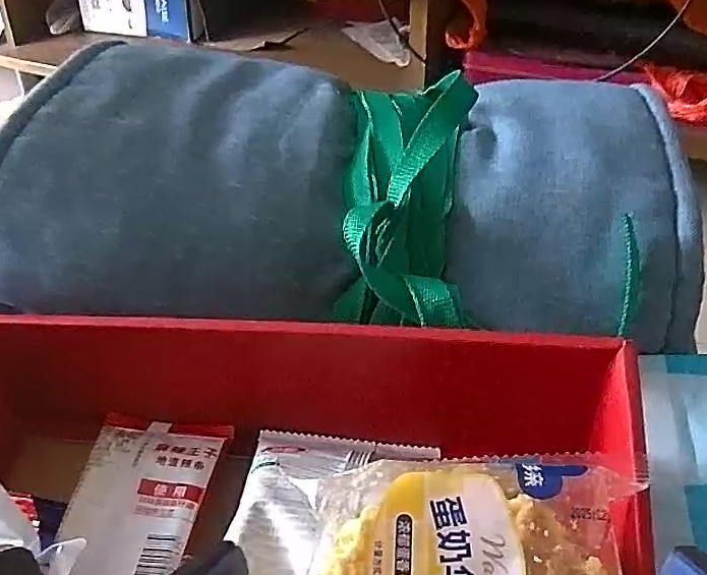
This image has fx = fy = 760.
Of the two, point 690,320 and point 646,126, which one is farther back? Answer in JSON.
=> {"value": "point 646,126"}
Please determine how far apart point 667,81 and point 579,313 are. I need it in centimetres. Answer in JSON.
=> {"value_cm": 51.0}
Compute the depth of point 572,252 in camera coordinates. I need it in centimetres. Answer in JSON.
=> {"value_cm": 32.3}
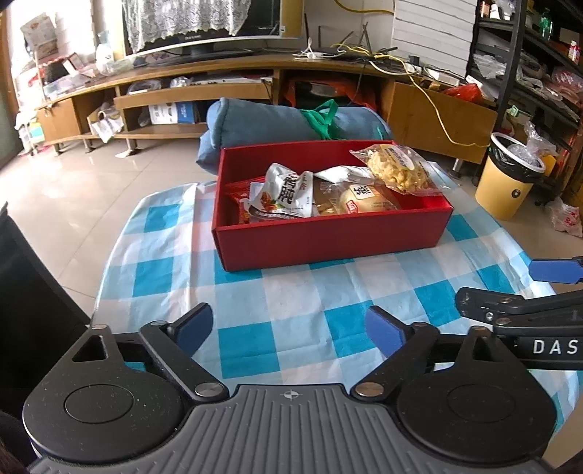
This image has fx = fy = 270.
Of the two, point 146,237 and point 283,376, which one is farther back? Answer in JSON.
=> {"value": "point 146,237"}
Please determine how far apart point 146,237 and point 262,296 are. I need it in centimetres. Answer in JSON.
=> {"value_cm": 19.8}
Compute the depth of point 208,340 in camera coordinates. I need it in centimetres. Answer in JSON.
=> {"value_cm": 25.7}
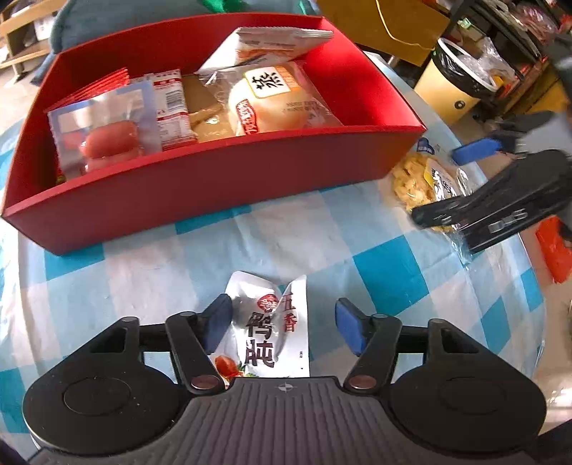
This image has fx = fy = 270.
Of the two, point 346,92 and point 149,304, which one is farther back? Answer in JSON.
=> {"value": "point 346,92"}
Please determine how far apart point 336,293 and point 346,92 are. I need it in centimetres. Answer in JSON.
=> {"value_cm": 18.7}
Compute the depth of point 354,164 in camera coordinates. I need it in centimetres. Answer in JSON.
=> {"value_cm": 18.3}
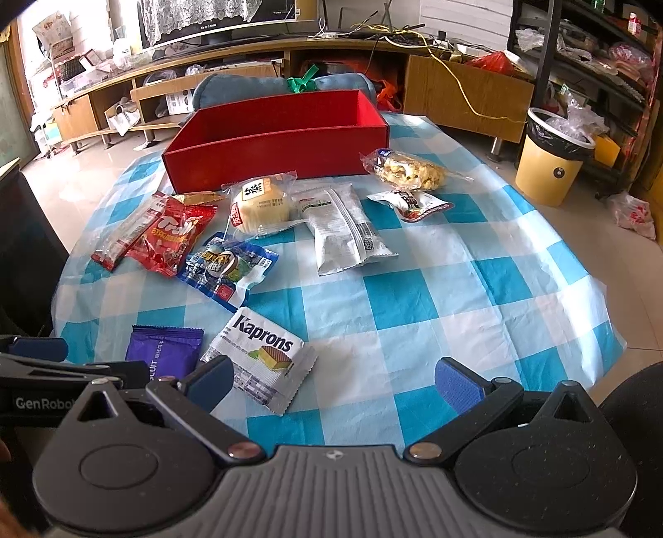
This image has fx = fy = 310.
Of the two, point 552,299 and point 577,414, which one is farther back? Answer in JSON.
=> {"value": "point 552,299"}
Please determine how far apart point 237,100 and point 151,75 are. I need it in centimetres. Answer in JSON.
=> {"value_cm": 89.5}
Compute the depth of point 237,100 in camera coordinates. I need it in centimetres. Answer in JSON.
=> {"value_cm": 45.6}
